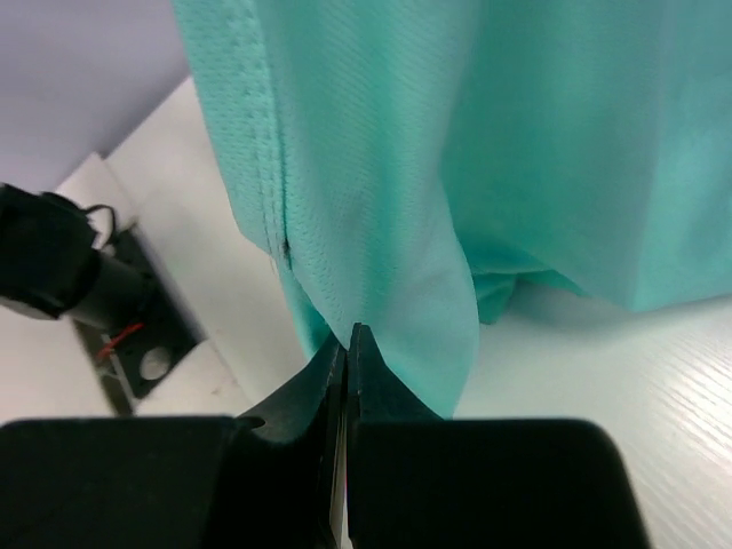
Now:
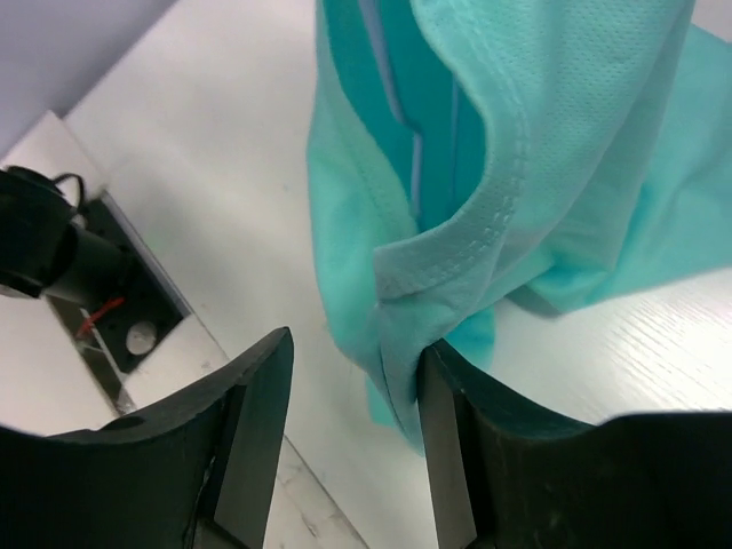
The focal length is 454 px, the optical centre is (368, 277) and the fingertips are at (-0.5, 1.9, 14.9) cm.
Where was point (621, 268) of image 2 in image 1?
[648, 281]
